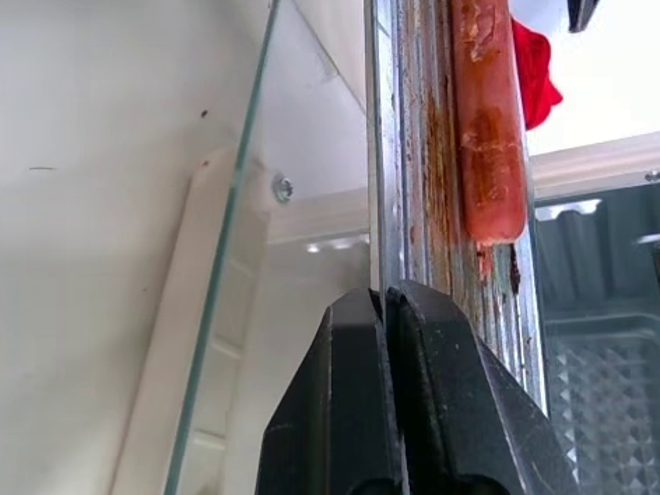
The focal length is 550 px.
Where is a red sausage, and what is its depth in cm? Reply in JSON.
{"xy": [488, 104], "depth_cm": 15.2}
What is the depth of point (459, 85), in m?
0.157
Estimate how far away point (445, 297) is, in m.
0.084
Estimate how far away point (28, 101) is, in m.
0.151
